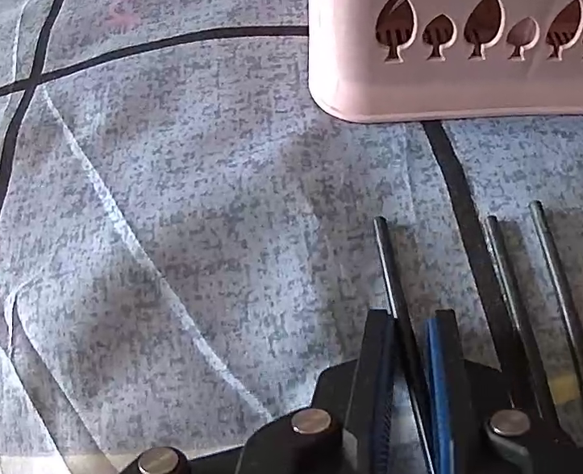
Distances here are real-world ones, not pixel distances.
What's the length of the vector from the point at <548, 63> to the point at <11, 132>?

It comes to 21.0 centimeters.

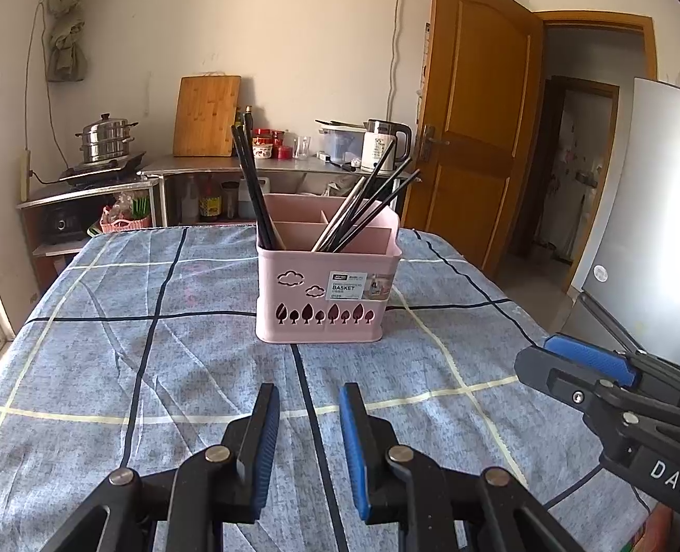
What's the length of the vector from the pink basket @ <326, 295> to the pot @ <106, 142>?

It comes to 135.9 centimeters.

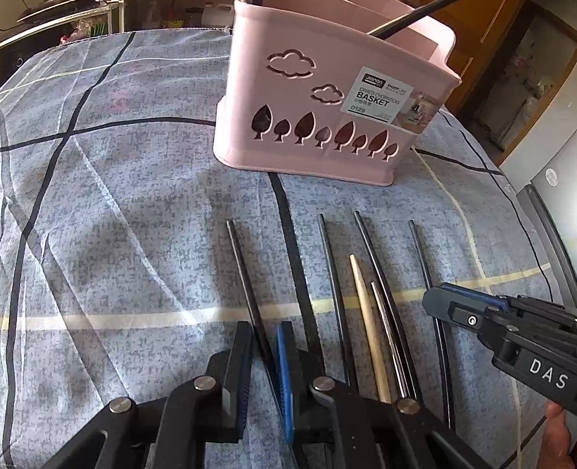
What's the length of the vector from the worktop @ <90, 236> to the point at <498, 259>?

It comes to 33.1 centimeters.

